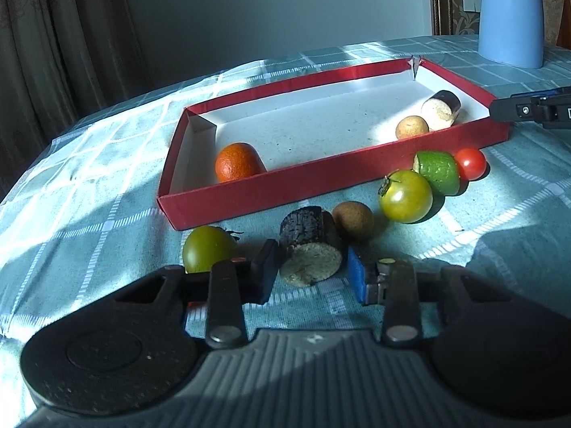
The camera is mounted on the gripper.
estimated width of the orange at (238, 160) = 3 centimetres
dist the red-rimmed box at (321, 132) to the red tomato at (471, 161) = 15 centimetres
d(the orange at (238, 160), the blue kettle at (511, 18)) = 55 centimetres
